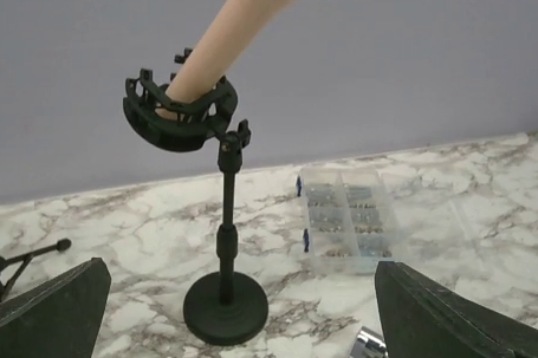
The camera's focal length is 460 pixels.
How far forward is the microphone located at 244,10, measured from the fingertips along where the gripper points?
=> Estimated 25.7 cm.
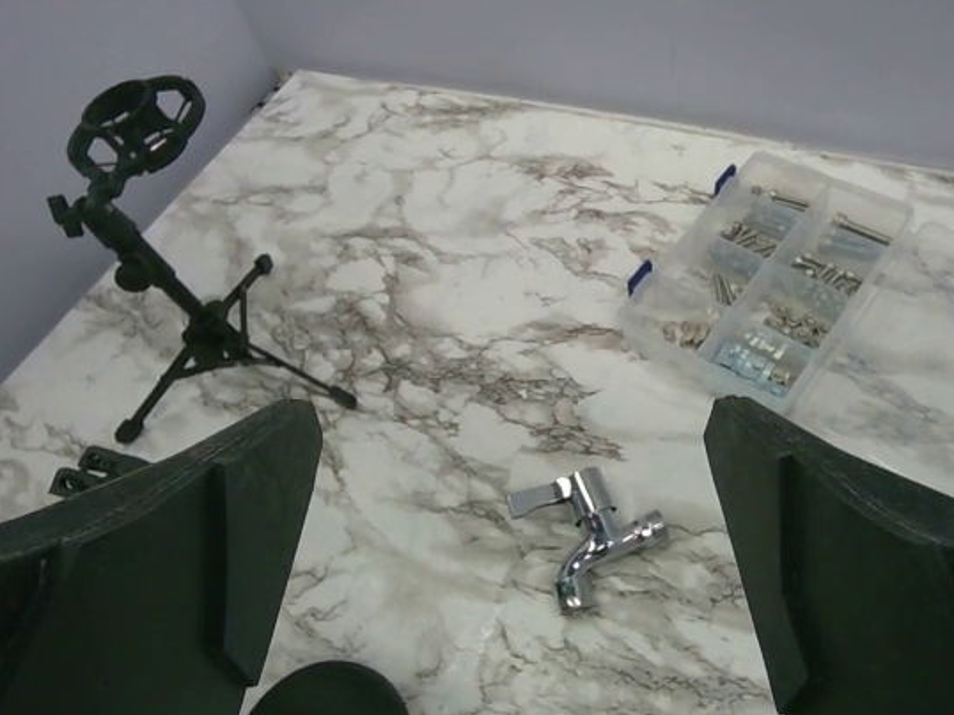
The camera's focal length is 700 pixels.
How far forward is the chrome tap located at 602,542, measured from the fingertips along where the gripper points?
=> Estimated 9.2 cm.
